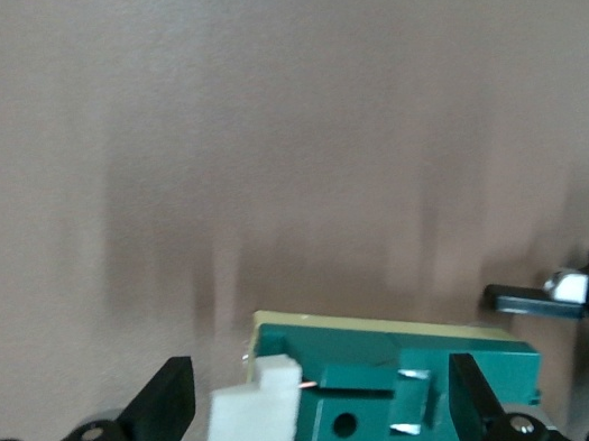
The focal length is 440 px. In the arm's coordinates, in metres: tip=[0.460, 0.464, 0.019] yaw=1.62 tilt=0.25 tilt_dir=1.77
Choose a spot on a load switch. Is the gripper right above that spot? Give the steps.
Load switch: pixel (393, 365)
Where the gripper would land: (321, 361)
Error right in the image ≈ 0.020 m
Error up in the image ≈ 0.006 m
Image right, in the arm's axes = (cos(yaw), sin(yaw)) = (cos(1.62), sin(1.62)) = (-0.049, 0.999)
Image up, in the arm's axes = (-sin(yaw), cos(yaw)) = (-0.999, -0.049)
Move = error right × image right + error up × image up = 0.020 × (-0.049, 0.999) + 0.006 × (-0.999, -0.049) = (-0.007, 0.020) m
Goal = tip + move = (0.460, 0.464) + (-0.007, 0.020) = (0.453, 0.484) m
Distance to move = √((-0.007)² + 0.020²) = 0.021 m
Lined up (within 0.02 m)? 0.021 ≥ 0.02, so no
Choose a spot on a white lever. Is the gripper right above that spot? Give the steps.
White lever: pixel (252, 425)
Where the gripper would land: (321, 361)
Error right in the image ≈ -0.026 m
Error up in the image ≈ -0.005 m
Image right, in the arm's axes = (cos(yaw), sin(yaw)) = (cos(1.62), sin(1.62)) = (-0.049, 0.999)
Image up, in the arm's axes = (-sin(yaw), cos(yaw)) = (-0.999, -0.049)
Move = error right × image right + error up × image up = -0.026 × (-0.049, 0.999) + (-0.005) × (-0.999, -0.049) = (0.006, -0.026) m
Goal = tip + move = (0.460, 0.464) + (0.006, -0.026) = (0.466, 0.438) m
Distance to move = √(0.006² + (-0.026)²) = 0.027 m
Lined up (within 0.02 m)? 0.027 ≥ 0.02, so no
